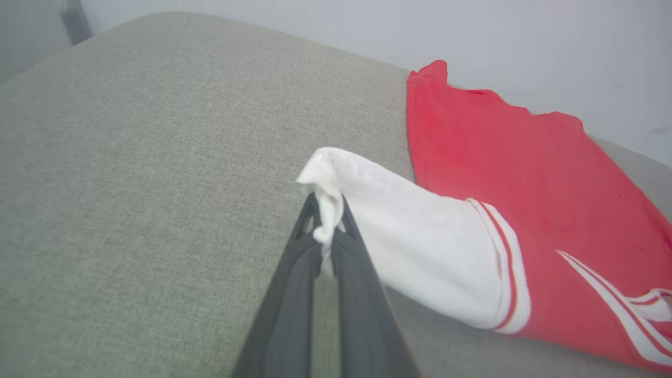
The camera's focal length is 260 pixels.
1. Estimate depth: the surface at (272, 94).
Roughly 0.263 meters from the viewpoint.
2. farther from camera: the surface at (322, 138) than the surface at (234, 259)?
Yes.
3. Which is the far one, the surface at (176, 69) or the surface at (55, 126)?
The surface at (176, 69) is deeper.
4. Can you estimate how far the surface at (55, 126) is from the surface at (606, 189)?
It comes to 0.545 meters.
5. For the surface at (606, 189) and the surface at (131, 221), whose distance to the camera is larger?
I think the surface at (606, 189).
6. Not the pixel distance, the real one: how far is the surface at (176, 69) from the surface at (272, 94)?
Roughly 0.103 meters in a straight line.
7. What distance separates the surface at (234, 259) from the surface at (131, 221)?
Looks like 0.069 meters.
